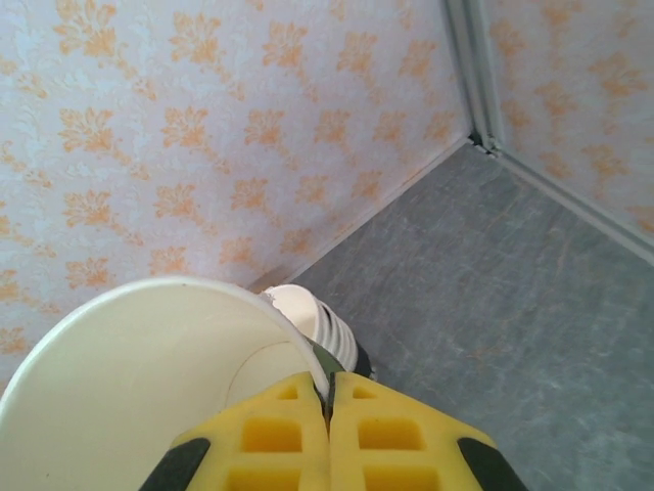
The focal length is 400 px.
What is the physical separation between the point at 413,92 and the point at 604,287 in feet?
1.121

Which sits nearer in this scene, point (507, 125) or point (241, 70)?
point (241, 70)

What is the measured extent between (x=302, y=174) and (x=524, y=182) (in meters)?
0.306

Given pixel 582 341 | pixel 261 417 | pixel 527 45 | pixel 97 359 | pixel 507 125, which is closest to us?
pixel 261 417

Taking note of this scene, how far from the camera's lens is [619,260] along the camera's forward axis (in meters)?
0.447

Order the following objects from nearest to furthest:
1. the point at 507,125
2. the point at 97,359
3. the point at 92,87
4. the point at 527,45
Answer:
the point at 97,359, the point at 92,87, the point at 527,45, the point at 507,125

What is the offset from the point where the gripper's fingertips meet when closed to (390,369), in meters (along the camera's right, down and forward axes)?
(0.074, 0.124, 0.403)

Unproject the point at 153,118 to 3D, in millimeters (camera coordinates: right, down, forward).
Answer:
(-189, -132, 422)

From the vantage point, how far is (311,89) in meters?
0.484

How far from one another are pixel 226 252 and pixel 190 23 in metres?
0.299

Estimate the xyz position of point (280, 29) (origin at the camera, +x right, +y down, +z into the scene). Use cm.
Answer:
(-5.4, -22.8, 42.6)

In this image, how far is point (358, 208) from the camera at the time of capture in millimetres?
646

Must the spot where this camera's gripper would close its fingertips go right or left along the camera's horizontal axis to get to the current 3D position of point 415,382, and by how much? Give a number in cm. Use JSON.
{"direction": "right", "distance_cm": 10.1}

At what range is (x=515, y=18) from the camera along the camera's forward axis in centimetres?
44.5

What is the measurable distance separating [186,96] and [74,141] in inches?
4.77

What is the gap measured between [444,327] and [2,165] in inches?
19.93

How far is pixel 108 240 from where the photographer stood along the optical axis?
0.484 meters

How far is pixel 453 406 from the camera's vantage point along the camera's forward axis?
1.463 ft

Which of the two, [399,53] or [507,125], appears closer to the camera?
[399,53]

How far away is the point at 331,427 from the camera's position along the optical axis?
67 millimetres

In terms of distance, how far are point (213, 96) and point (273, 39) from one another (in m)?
0.090

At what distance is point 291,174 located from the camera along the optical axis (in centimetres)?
54.8

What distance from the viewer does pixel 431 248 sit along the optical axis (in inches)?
22.00

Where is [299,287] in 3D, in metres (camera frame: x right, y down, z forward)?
(-0.030, 0.043, 0.379)

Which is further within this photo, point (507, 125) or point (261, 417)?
point (507, 125)

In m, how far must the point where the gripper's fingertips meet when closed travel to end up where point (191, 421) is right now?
0.062

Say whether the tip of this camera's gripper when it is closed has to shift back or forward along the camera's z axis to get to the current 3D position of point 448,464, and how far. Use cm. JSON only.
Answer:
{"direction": "back", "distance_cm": 3.6}
